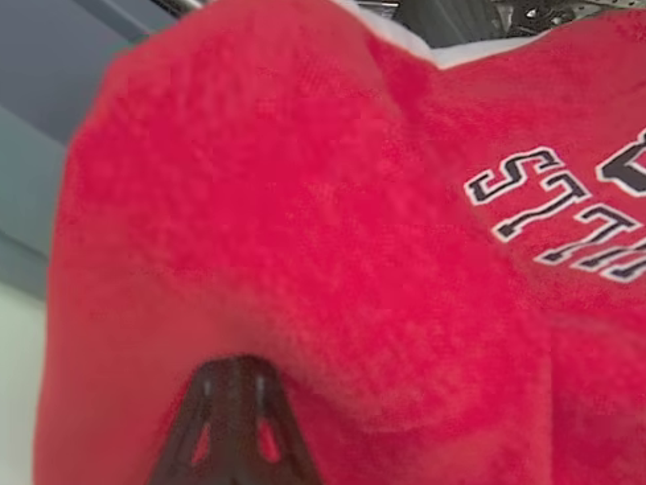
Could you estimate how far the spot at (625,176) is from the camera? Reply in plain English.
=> It's about 14.1 cm away.
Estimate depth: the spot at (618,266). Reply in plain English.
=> Roughly 12.1 cm.
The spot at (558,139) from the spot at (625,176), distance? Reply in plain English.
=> Around 1.8 cm.
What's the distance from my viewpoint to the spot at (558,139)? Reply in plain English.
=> Looks like 15.2 cm.
